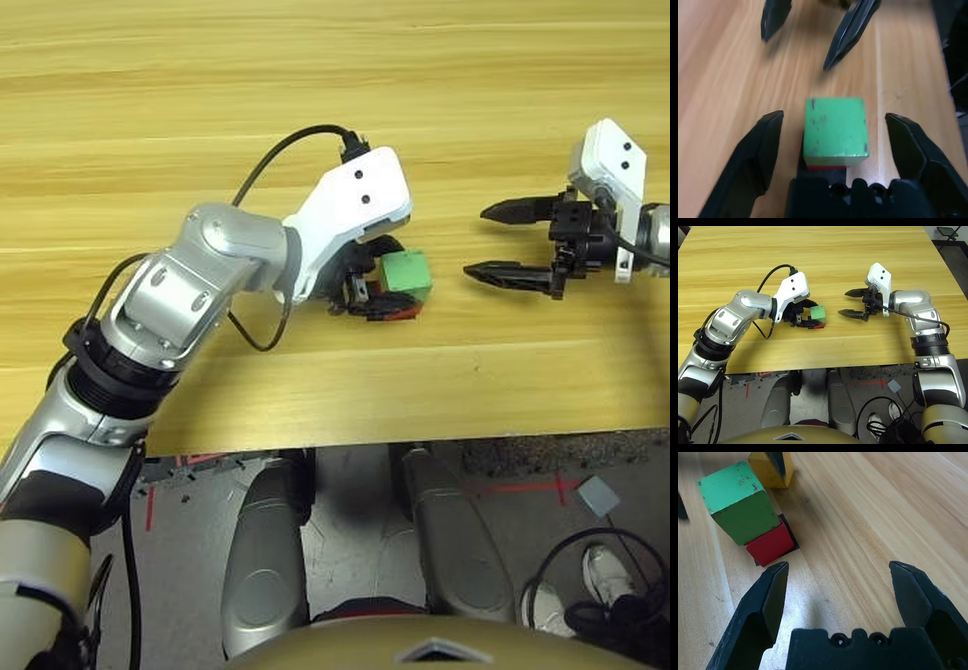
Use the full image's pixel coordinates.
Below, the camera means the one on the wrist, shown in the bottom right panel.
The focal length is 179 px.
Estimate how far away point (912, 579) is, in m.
0.10
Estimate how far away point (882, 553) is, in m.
0.18
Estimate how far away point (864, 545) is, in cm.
18.9
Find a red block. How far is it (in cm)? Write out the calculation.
Pixel: (771, 544)
Edges: (754, 557), (788, 531)
Size in pixels = √((788 − 754)² + (557 − 531)²) = 43 px
Physical size ≈ 4.1 cm
Depth = focal length × physical size / size in pixels = 179 × 4.1 / 43 = 17.1 cm
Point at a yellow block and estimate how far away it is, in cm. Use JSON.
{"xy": [775, 476], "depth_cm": 22.5}
